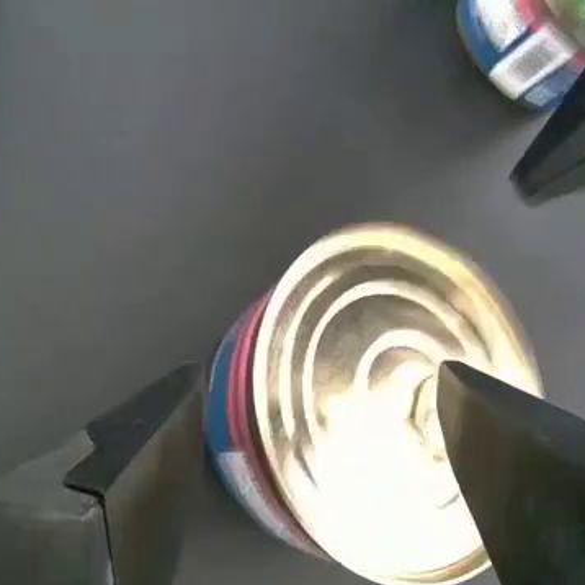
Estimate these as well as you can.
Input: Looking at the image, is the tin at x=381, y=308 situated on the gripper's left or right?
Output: Right!
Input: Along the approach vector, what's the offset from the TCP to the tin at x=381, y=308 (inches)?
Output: Roughly 1.0 in ahead of the tips.
